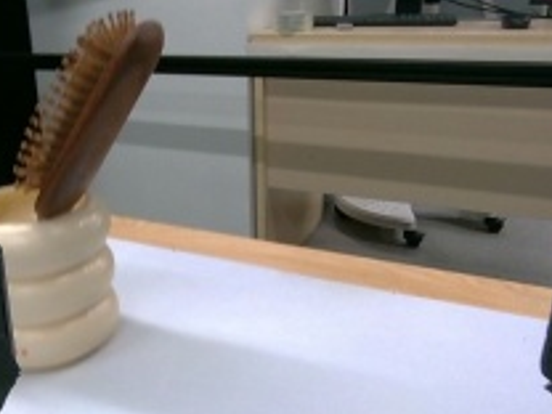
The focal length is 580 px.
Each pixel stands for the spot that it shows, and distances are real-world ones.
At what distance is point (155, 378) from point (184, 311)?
0.081m

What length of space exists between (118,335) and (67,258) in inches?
3.29

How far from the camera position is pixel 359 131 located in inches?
58.93

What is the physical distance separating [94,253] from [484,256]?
1803 millimetres

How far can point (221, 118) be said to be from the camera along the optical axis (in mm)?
1590

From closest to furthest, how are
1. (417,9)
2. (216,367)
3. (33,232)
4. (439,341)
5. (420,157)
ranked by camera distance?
(33,232), (216,367), (439,341), (420,157), (417,9)

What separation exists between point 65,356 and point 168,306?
0.326ft

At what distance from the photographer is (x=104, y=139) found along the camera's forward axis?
0.322 meters

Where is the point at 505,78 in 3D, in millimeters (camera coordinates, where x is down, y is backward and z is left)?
(-223, -1051, -397)

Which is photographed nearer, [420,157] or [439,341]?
[439,341]

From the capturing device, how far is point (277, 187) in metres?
1.647

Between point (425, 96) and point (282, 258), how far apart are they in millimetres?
966

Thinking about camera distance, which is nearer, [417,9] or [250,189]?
[250,189]

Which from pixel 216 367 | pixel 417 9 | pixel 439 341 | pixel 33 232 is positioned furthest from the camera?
pixel 417 9

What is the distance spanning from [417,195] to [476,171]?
0.150 m

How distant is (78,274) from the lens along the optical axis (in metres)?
0.345

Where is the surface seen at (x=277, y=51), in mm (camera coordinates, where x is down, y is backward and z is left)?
(-384, -1453, 0)

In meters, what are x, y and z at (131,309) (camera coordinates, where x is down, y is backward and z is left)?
(0.077, -0.427, 0.110)

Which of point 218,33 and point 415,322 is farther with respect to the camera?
point 218,33

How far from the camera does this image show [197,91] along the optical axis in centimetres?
158.8

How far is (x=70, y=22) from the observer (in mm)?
1667

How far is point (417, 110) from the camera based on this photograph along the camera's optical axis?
1.424 metres

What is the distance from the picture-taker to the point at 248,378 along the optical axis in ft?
1.154
